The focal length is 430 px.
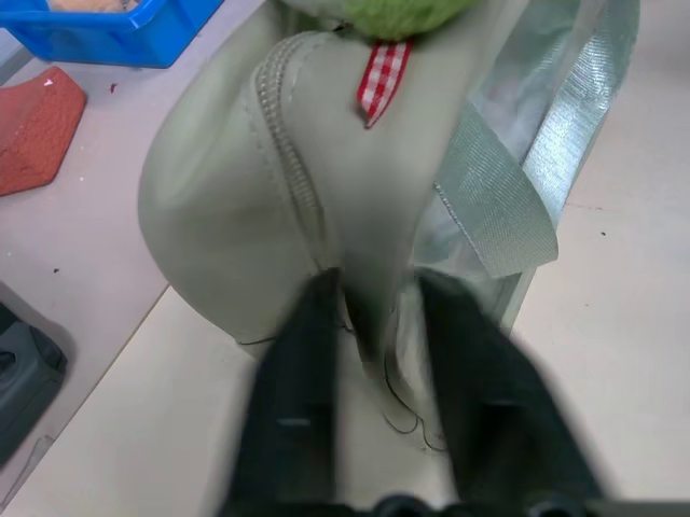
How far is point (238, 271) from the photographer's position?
11.2 cm

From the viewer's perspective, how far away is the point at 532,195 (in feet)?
0.41

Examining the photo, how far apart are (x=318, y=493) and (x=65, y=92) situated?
0.46m

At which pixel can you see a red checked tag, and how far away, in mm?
[384,93], 81 mm

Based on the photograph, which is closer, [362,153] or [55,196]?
[362,153]

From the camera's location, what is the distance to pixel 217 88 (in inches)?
3.73

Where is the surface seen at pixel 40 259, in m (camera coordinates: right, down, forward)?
(-0.233, -0.001, 0.322)

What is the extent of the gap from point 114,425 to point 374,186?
229mm

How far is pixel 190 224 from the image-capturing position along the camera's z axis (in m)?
0.10

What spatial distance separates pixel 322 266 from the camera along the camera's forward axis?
0.11 metres

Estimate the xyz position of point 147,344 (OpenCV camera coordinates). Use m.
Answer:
(-0.119, 0.051, 0.257)

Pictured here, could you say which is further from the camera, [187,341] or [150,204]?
[187,341]

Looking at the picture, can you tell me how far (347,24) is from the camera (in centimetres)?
8.6

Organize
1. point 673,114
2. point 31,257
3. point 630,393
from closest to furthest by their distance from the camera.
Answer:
point 630,393 < point 673,114 < point 31,257

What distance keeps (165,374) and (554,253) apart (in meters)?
0.21

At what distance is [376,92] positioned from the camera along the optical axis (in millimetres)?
82

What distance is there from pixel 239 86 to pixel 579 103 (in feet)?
0.48

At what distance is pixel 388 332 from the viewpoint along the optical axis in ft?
0.35
